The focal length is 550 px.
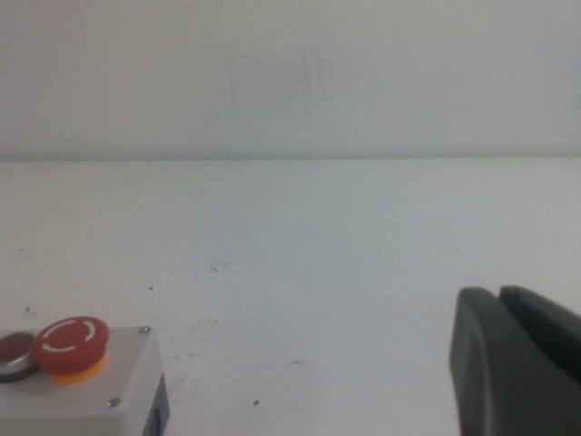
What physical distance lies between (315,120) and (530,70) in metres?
0.278

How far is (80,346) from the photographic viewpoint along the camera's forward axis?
289 millimetres

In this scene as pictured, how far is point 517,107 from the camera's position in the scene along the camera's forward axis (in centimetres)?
72.7

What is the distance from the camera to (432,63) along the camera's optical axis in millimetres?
698

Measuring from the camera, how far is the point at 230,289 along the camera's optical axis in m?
0.486

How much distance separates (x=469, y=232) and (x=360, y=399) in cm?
26.6

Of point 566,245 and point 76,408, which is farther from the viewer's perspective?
point 566,245

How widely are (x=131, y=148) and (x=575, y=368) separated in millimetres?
758

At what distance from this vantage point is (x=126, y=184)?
2.395ft

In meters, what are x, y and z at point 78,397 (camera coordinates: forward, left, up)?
(0.284, 0.105, -0.089)

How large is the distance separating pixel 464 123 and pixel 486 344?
0.712 metres

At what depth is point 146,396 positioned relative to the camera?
1.021ft

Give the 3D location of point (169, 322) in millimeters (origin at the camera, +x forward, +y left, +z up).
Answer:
(447, 92, -80)

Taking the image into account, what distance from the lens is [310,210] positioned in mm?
630

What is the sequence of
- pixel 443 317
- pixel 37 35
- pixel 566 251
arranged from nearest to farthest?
pixel 443 317 < pixel 566 251 < pixel 37 35

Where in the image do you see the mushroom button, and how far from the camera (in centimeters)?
[71, 341], 29.2 centimeters

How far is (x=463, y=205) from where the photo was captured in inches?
24.45

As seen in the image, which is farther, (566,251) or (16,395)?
(566,251)
